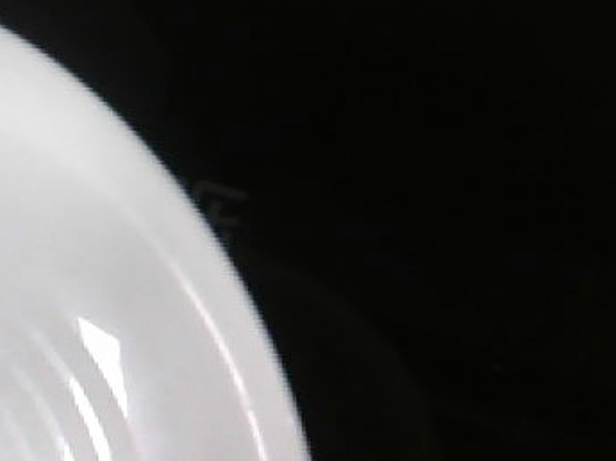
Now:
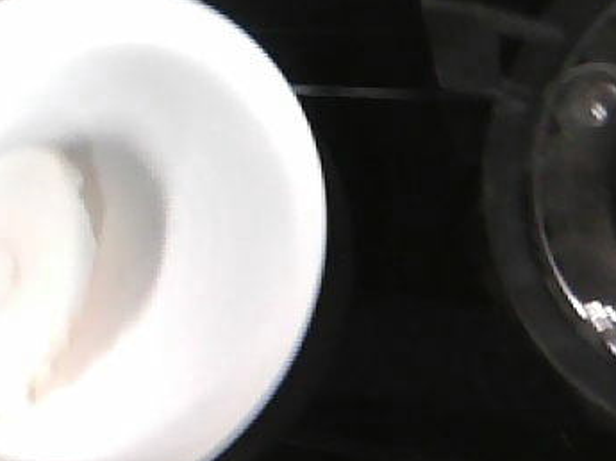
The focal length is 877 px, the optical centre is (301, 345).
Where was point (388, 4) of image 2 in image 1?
out of view
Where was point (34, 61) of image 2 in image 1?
out of view
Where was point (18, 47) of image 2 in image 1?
out of view
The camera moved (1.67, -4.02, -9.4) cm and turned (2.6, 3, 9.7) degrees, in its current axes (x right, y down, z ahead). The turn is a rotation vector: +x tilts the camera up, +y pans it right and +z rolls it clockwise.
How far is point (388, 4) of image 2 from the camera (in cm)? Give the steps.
In image 1: out of view, so can't triangulate
Depth ≈ 29.9 cm
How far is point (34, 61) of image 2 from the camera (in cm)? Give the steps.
In image 1: out of view, so can't triangulate
Depth ≈ 32.3 cm
